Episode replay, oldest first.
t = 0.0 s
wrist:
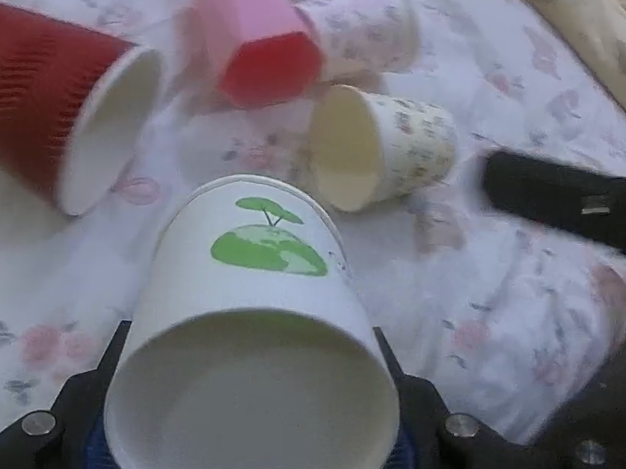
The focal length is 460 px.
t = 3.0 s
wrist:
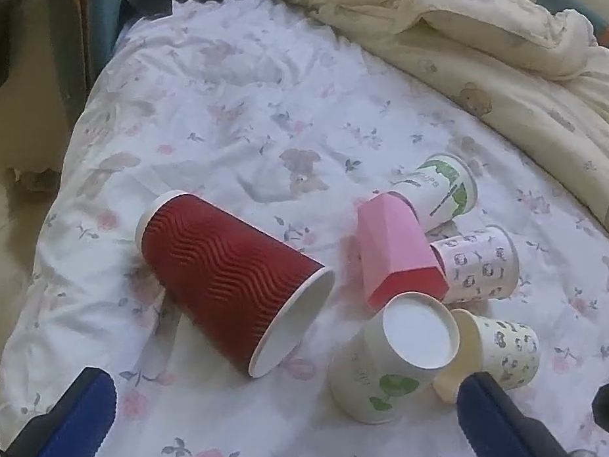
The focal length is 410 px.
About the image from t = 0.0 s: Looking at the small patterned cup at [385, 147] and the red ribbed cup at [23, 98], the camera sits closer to the red ribbed cup.
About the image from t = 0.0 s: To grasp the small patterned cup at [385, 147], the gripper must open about 9 cm.
